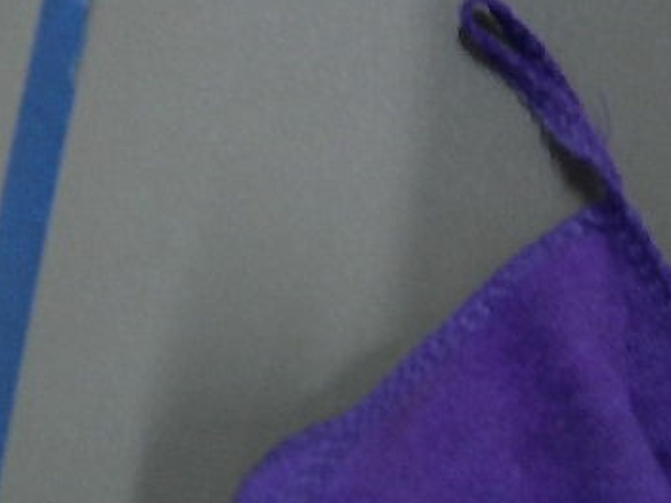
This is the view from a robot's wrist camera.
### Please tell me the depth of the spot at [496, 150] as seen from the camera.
Around 16.7 centimeters.

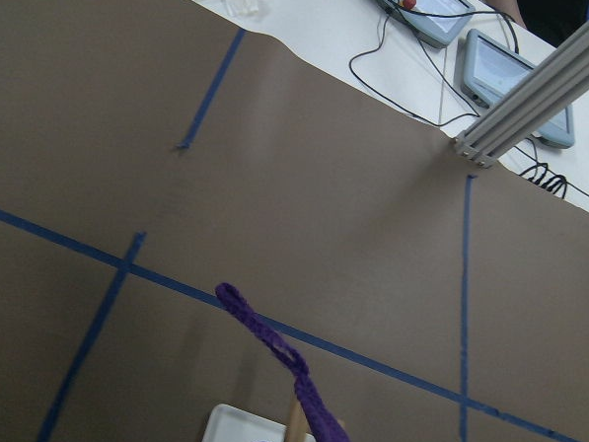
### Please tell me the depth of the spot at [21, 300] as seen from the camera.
Around 40.0 centimeters.

